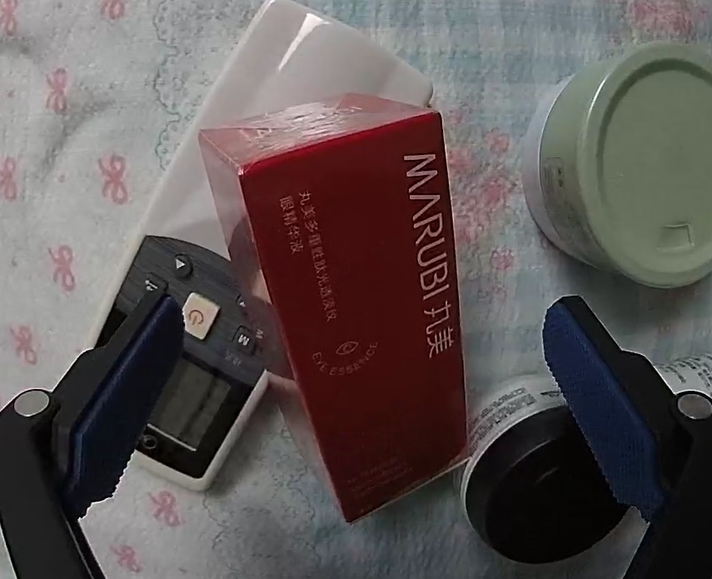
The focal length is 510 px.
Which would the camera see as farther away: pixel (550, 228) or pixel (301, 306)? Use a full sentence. When pixel (550, 228) and pixel (301, 306) are compared by camera distance, the farther is pixel (550, 228).
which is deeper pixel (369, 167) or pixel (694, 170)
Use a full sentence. As for pixel (369, 167) and pixel (694, 170), the farther away is pixel (694, 170).
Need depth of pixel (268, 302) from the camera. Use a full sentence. The camera sees pixel (268, 302) at a depth of 3.8 inches.
